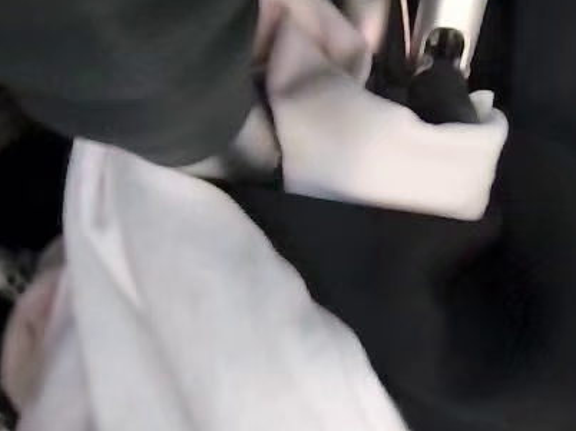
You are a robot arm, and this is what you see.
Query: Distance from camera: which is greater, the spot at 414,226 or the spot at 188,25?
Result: My answer is the spot at 414,226.
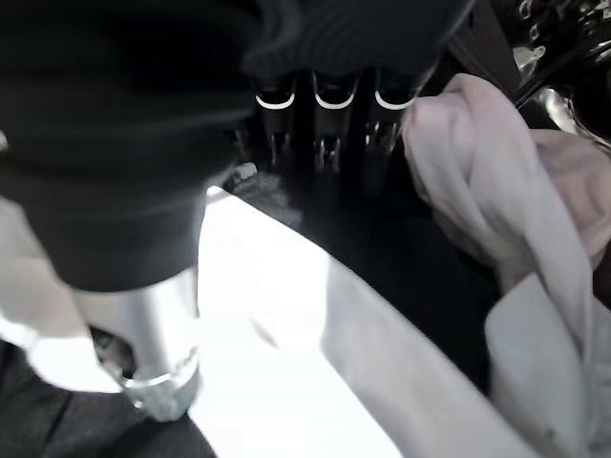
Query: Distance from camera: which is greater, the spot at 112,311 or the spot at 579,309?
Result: My answer is the spot at 579,309.
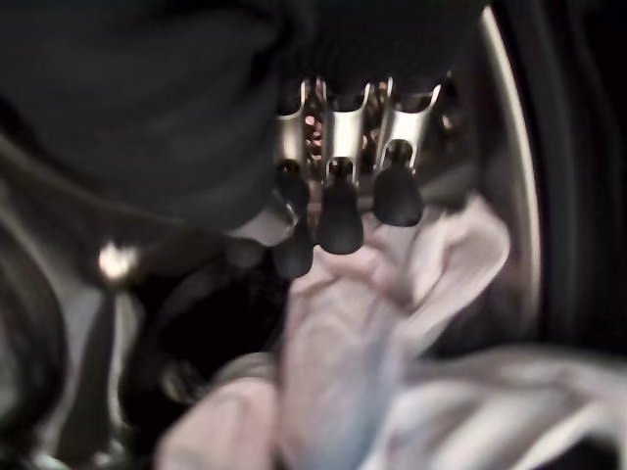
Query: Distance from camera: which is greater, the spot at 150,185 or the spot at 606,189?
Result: My answer is the spot at 606,189.
